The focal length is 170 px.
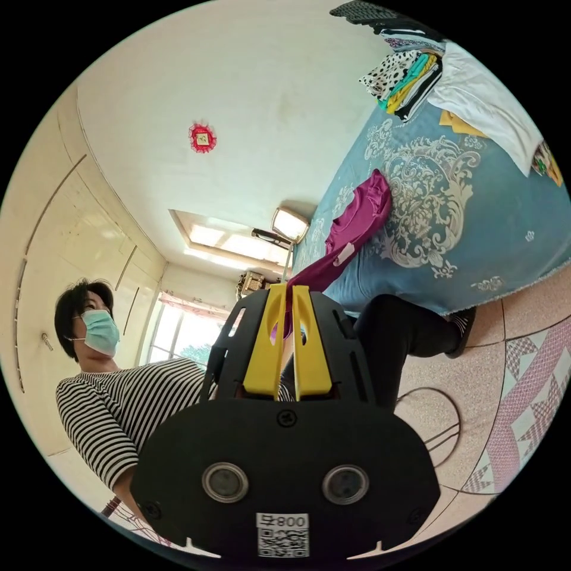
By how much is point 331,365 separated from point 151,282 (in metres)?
4.444

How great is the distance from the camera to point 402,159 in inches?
13.46

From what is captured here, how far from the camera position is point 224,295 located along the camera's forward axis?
11.948 ft

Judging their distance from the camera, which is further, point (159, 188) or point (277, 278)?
point (277, 278)

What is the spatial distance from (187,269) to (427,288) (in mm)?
4336

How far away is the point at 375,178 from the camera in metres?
0.471

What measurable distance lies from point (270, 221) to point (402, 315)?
169.5cm

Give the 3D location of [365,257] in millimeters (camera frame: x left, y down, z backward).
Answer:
(-241, -97, -478)

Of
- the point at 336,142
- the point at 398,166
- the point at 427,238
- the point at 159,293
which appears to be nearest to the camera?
the point at 427,238

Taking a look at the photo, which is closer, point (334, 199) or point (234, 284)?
point (334, 199)

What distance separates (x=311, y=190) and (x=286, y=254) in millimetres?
1307

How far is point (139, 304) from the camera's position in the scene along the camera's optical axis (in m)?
2.831

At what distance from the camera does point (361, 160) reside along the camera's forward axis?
0.642 meters

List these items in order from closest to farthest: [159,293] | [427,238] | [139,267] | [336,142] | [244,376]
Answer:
[244,376] → [427,238] → [336,142] → [139,267] → [159,293]

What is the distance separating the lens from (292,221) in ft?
5.117

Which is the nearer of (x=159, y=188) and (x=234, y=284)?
(x=159, y=188)

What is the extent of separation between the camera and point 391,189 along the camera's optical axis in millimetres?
404

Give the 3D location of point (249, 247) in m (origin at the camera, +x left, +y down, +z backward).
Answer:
(0.607, -0.660, -2.562)

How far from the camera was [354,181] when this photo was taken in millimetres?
715

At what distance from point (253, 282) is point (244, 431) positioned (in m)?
3.094

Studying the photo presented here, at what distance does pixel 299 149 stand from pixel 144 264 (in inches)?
141.97

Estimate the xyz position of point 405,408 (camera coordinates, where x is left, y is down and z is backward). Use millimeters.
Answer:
(-616, 622, -598)

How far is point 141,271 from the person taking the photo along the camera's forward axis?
2.681 meters
